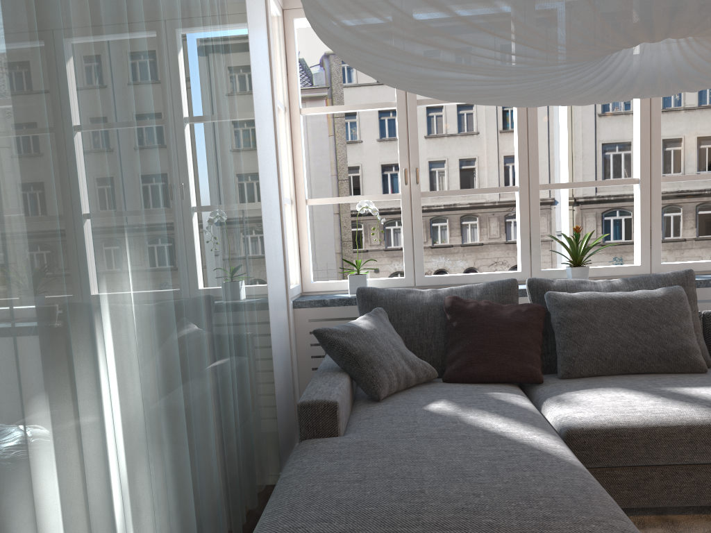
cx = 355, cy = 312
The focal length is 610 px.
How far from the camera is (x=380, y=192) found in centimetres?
5994

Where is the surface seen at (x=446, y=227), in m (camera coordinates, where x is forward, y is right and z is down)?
(58.10, 8.64, -8.02)

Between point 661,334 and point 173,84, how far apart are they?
231 centimetres

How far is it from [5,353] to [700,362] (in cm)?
277

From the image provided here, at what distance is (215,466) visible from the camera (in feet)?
6.28

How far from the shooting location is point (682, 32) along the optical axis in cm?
107

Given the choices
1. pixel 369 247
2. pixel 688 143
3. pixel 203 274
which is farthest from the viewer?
pixel 369 247

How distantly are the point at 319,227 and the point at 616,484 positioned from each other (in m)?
59.7

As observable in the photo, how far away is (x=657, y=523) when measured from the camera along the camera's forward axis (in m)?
2.28

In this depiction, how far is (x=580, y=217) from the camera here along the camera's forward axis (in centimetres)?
5086

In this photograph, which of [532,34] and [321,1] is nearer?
[532,34]

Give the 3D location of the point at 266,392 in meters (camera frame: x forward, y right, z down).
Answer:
(2.67, -0.39, 0.35)

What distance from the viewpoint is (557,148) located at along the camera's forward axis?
175 feet

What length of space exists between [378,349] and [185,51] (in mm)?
1431

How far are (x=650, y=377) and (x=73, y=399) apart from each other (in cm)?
245

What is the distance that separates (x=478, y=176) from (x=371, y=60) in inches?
2265

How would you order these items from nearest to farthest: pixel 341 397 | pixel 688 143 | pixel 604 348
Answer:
pixel 341 397 < pixel 604 348 < pixel 688 143

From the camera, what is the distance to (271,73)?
3.13m

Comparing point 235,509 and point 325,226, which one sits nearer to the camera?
point 235,509

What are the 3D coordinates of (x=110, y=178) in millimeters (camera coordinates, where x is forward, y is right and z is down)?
(1304, -520, -286)

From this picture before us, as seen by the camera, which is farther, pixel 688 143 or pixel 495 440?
pixel 688 143

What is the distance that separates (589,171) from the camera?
50204mm

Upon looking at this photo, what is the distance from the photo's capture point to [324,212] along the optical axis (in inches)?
2390
